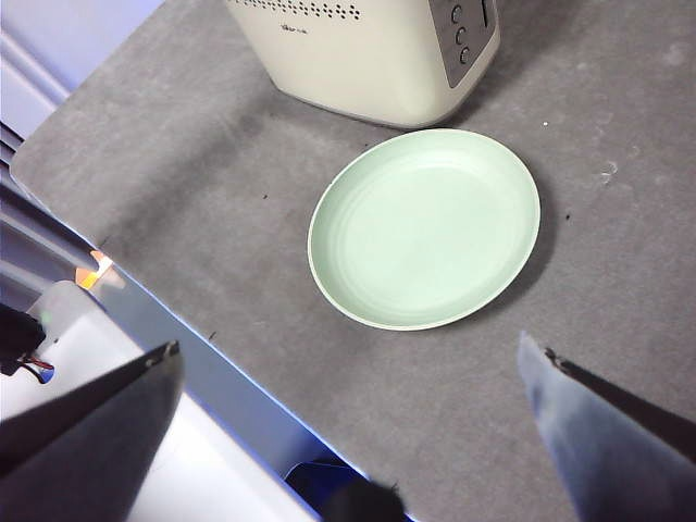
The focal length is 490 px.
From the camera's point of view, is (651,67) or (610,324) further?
(651,67)

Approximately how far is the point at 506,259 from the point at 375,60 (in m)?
0.198

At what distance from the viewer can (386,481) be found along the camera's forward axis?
0.348 m

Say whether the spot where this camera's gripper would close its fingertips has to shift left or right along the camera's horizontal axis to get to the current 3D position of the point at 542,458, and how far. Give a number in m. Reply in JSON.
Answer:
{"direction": "right", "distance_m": 0.121}

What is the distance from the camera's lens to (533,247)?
1.211 feet

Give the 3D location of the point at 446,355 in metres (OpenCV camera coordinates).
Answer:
(0.069, 0.074, 0.377)

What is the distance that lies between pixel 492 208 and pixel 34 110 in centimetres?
166.7

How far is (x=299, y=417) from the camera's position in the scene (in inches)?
15.52

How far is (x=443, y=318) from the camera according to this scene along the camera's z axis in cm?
37.2

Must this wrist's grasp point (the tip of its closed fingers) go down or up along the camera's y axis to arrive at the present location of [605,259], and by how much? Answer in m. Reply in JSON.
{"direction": "up", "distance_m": 0.026}

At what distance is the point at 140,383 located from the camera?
0.344 feet

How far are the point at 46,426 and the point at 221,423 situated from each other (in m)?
0.358

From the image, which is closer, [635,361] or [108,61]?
[635,361]

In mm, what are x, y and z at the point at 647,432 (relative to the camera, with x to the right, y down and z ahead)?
(51, 31, 87)

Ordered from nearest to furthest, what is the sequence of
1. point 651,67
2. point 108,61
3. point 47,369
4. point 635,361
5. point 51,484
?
point 51,484, point 635,361, point 651,67, point 47,369, point 108,61

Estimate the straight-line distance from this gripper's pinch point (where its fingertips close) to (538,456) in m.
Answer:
0.246

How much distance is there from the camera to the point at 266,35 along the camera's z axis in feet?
1.555

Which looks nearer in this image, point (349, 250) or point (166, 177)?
point (349, 250)

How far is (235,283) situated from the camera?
48.6 cm

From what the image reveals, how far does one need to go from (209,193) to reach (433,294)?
302 mm

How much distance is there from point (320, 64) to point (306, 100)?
0.089m

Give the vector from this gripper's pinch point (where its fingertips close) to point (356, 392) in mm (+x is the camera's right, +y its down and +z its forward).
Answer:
(0, 79, 255)

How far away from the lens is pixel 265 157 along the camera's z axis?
559mm

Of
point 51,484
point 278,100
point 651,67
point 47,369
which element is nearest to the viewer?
point 51,484

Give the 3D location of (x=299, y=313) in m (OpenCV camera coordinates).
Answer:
(-0.052, 0.049, 0.443)

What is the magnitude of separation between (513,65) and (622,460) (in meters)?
0.473

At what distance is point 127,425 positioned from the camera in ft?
0.332
